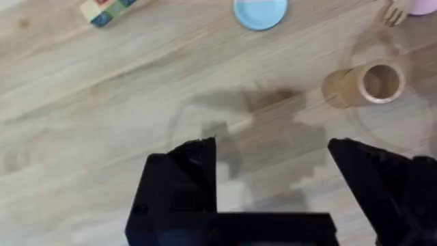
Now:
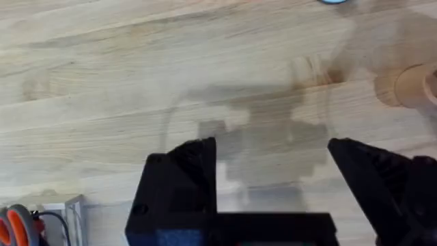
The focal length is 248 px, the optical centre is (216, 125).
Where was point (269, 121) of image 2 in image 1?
[234, 146]
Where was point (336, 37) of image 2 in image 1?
[276, 57]
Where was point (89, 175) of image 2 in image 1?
[80, 231]
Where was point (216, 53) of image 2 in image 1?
[172, 95]
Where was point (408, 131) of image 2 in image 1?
[364, 128]
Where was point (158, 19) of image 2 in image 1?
[115, 75]
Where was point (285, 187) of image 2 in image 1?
[264, 205]
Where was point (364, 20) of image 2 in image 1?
[298, 37]
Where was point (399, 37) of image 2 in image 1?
[333, 46]
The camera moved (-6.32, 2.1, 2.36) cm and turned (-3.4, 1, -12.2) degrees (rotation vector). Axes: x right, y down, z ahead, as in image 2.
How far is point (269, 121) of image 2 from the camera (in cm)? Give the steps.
In image 1: (234, 146)
Lens distortion: small
With the camera's turn undone = (234, 146) rotated by (3.4, -1, 12.2) degrees = (226, 134)
Disparity in x = 226 - 269 = -43 px
Pixels from centre = 226 - 216 = 10 px
Depth = (focal length * move right - pixels from centre * move ahead) / disparity = (248 * (-6.32) - 10 * 2.36) / (-43) = (-1567.36 - 23.6) / (-43) = -1590.96 / (-43) = 37.0 cm
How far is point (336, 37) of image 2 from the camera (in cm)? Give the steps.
In image 1: (276, 57)
Lens distortion: small
With the camera's turn undone = (276, 57) rotated by (3.4, -1, 12.2) degrees = (287, 55)
Disparity in x = 287 - 336 = -49 px
Pixels from centre = 287 - 216 = 71 px
Depth = (focal length * move right - pixels from centre * move ahead) / disparity = (248 * (-6.32) - 71 * 2.36) / (-49) = (-1567.36 - 167.56) / (-49) = -1734.92 / (-49) = 35.4 cm
